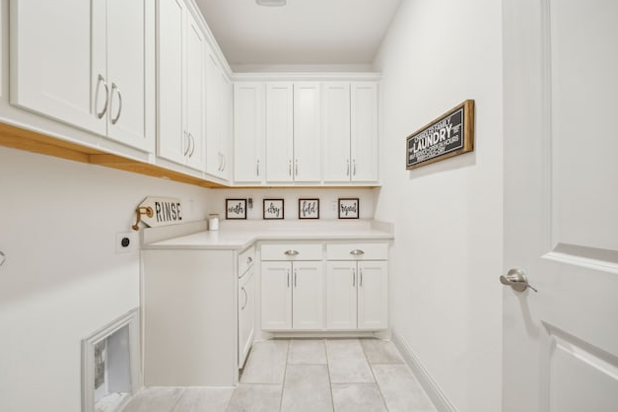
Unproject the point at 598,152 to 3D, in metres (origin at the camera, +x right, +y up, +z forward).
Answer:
(0.63, 0.12, 0.57)

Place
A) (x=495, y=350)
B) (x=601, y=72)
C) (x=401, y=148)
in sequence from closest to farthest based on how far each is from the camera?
(x=601, y=72)
(x=495, y=350)
(x=401, y=148)

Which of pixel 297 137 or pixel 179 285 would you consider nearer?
pixel 179 285

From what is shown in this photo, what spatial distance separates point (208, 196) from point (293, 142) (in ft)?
3.58

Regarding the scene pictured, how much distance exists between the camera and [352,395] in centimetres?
159

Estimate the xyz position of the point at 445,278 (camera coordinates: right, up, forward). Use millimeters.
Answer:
(725, -386, 1406)

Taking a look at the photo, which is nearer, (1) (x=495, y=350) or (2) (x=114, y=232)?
(1) (x=495, y=350)

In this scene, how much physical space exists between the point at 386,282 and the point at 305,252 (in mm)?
752

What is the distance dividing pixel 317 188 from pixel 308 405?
1.93 m

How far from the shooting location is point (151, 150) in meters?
1.23

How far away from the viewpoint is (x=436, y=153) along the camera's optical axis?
1452 mm

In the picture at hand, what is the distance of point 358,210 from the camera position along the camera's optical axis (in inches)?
115

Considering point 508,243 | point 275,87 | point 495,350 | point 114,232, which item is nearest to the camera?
point 508,243

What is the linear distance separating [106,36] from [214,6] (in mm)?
1474

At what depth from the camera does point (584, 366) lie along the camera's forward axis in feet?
1.95

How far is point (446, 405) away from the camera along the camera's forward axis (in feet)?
4.50

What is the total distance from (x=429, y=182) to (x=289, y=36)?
1.89m

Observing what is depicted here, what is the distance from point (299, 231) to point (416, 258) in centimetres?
133

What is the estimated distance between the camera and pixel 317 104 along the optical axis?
258 cm

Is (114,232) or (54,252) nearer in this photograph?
(54,252)

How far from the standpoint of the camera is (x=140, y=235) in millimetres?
1656

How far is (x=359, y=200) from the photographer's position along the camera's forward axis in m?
2.92

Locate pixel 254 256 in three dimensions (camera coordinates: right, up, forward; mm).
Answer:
(-458, -430, 2237)
